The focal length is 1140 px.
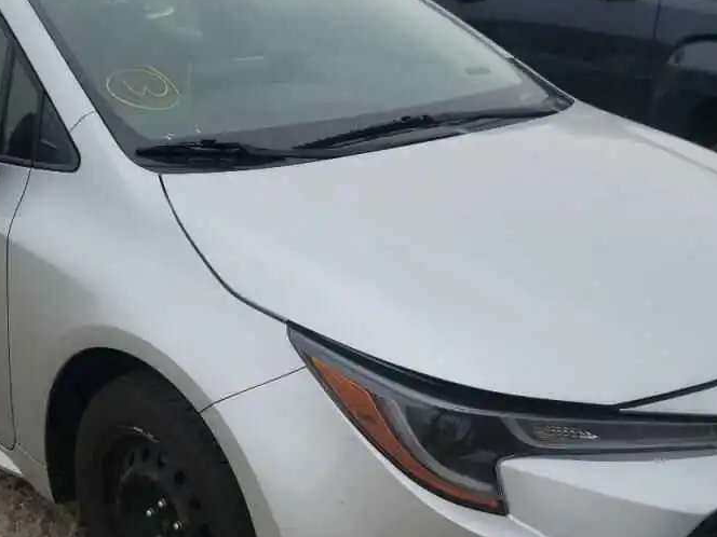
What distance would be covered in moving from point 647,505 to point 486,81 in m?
1.59

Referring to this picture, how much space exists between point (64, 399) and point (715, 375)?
1.39 metres

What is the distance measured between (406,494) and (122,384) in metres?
0.73

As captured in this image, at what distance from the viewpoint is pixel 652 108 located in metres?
4.83

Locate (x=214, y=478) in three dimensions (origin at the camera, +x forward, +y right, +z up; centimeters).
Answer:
(214, -27, -40)

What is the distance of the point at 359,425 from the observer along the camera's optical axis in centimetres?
196

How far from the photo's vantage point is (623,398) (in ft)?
6.46

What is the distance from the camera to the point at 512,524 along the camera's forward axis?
1.91m

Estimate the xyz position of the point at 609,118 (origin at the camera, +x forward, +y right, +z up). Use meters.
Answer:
(3.28, 0.70, 0.42)

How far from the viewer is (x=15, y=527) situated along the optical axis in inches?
119

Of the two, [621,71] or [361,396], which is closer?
[361,396]

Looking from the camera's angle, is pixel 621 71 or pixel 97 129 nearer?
pixel 97 129

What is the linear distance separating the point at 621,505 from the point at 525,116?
55.7 inches

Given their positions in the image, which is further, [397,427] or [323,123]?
[323,123]

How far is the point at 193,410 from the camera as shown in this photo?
2.19 meters

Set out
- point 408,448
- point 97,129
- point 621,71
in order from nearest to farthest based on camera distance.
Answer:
point 408,448
point 97,129
point 621,71

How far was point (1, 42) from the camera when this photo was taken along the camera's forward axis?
273 cm

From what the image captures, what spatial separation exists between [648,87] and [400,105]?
2.26 meters

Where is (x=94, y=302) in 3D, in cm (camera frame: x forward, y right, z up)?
(233, -55, -7)

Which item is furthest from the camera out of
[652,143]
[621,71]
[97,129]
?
[621,71]

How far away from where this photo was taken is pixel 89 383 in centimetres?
250

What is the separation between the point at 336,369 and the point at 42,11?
128 centimetres

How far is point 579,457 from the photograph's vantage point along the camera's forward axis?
6.36 ft
